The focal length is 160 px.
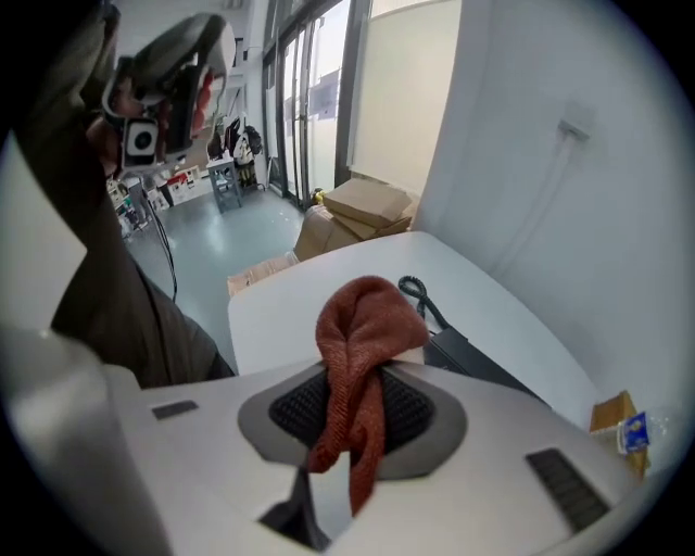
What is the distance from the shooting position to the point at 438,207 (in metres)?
0.50

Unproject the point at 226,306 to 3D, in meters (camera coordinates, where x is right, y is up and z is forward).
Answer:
(-0.967, -0.240, 1.090)

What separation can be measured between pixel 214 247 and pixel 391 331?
7.299 ft

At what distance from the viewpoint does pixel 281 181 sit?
2.36m

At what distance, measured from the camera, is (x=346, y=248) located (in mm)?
413

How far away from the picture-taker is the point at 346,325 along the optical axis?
0.347 ft

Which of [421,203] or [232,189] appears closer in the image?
[421,203]

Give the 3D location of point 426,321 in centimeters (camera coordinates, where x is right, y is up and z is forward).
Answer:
(13.3, -8.1, 26.7)

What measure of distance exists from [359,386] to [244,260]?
1.75 metres

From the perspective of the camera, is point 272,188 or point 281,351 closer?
point 281,351

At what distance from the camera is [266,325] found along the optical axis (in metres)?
0.24

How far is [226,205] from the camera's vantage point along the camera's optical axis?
2288 mm

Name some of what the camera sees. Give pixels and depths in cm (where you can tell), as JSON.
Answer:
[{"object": "cloth", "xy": [367, 325]}, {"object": "phone", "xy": [482, 365], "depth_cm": 16.6}]

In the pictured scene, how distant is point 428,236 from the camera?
1.662 feet

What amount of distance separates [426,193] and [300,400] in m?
0.63

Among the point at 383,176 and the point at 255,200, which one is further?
the point at 255,200

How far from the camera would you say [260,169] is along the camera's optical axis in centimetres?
267.7

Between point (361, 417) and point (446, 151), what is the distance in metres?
0.64
